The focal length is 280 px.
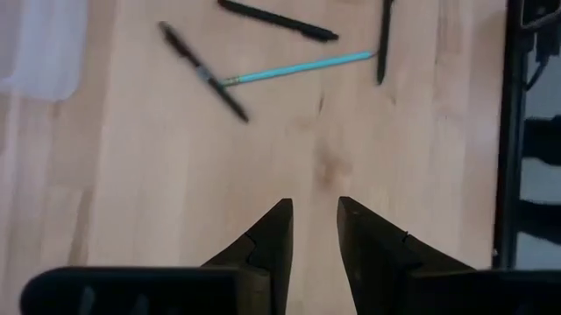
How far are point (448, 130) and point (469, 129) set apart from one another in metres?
0.030

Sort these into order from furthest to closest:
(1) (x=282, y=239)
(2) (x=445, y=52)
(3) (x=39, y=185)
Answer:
(2) (x=445, y=52) → (3) (x=39, y=185) → (1) (x=282, y=239)

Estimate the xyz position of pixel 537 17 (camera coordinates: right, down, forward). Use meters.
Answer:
(0.331, -0.185, 0.366)

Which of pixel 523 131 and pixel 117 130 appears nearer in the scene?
pixel 117 130

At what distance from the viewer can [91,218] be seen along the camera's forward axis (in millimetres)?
306

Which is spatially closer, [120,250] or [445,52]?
[120,250]

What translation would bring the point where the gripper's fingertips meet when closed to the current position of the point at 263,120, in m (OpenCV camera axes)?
(-0.033, -0.066, 0.222)

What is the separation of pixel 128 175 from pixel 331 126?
0.781ft

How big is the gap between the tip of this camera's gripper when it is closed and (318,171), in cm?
22.9

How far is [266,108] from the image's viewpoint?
332mm

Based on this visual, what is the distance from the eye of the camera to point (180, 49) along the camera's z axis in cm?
31.9

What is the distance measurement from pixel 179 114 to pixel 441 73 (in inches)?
12.82

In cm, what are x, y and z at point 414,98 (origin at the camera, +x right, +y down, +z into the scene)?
(16.3, -7.7, 35.2)

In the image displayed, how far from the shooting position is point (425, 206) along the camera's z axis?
34.9 centimetres

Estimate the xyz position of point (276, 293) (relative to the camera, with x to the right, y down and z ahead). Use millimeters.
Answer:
(-2, 34, 71)

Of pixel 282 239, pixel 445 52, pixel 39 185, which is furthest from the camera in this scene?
pixel 445 52

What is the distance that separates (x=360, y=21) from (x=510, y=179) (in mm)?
278

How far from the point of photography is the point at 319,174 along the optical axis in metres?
0.336

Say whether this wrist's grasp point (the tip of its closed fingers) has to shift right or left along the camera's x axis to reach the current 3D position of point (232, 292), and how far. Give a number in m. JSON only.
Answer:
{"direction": "left", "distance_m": 0.016}

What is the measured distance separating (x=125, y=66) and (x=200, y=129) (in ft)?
0.356

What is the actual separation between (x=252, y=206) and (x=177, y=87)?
0.159 metres

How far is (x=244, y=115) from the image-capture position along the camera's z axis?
328mm

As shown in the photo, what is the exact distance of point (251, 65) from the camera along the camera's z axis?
33.1 cm

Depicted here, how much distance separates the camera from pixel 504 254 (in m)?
0.355

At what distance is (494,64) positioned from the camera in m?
0.366

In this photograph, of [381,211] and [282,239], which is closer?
[282,239]

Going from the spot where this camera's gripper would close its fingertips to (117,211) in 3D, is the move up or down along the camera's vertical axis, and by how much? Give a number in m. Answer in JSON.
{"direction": "down", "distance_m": 0.037}
